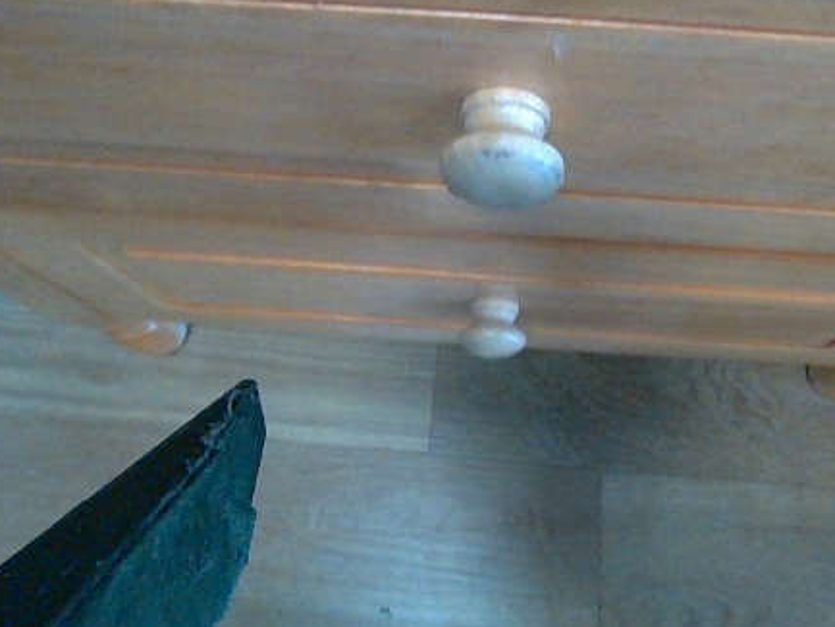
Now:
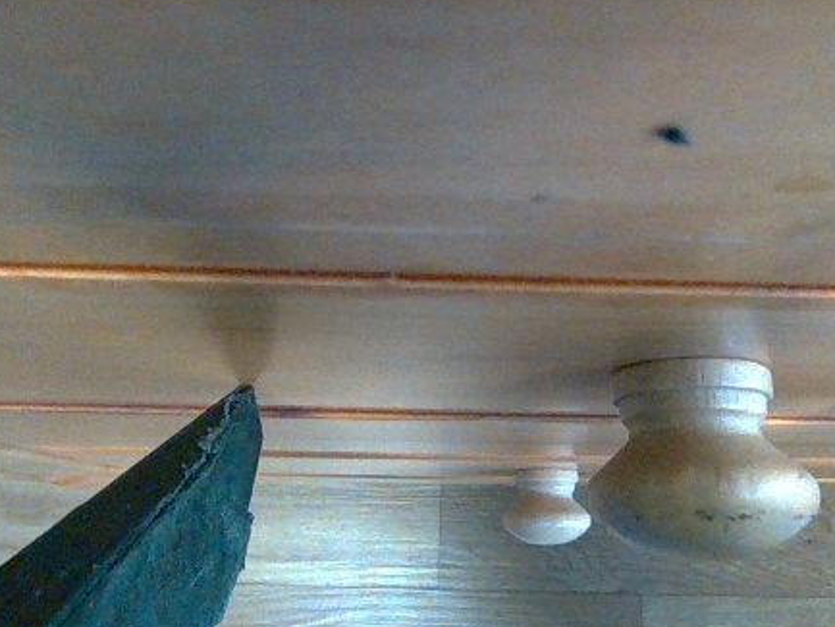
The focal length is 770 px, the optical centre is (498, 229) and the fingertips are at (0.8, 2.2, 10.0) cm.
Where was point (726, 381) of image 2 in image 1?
[513, 99]
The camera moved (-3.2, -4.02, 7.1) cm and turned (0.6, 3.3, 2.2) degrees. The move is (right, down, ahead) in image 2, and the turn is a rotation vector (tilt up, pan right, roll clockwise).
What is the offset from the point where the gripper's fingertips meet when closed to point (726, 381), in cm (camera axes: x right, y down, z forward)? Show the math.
Match in image 1: (513, 99)
Lens distortion: small
Corrected for the turn = (513, 99) rotated by (-0.6, -3.3, -2.2) degrees = (464, 108)
Shift in y = 108 - 381 = -273 px
Pixels from centre = 108 - 229 = -121 px
Depth = (focal length * move down - pixels from centre * move ahead) / shift = (770 * (-4.02) - (-121) * 7.1) / (-273) = (-3095.4 - (-859.1)) / (-273) = -2236.3 / (-273) = 8.2 cm
Right of the camera = (x - centre x) * depth / focal length = (726 - 498) * 8.2 / 770 = 2.4 cm
Down from the camera = (y - centre y) * depth / focal length = (381 - 229) * 8.2 / 770 = 1.6 cm
Offset = (right, down, depth) - fingertips = (2.4, 1.6, 8.2) - (0.8, 2.2, 10.0) = (1.6, -0.6, -1.8) cm
Between the fingers? maybe
